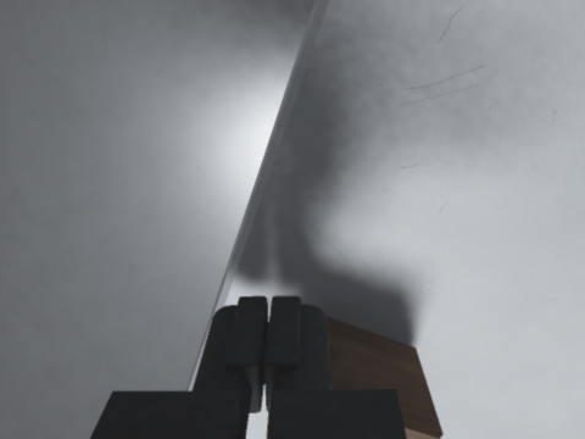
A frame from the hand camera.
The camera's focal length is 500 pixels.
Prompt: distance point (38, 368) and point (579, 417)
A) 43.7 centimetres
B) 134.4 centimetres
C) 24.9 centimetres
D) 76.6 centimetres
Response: B)

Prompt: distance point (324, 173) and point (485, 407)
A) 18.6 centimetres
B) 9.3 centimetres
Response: B)

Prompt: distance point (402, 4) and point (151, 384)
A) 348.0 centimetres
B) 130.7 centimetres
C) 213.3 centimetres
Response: B)

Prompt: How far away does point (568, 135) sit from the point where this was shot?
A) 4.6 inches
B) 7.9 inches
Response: A)

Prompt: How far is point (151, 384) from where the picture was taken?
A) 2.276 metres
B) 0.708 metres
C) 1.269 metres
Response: C)

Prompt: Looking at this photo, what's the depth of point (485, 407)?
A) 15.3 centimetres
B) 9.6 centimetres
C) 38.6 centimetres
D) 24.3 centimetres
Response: A)

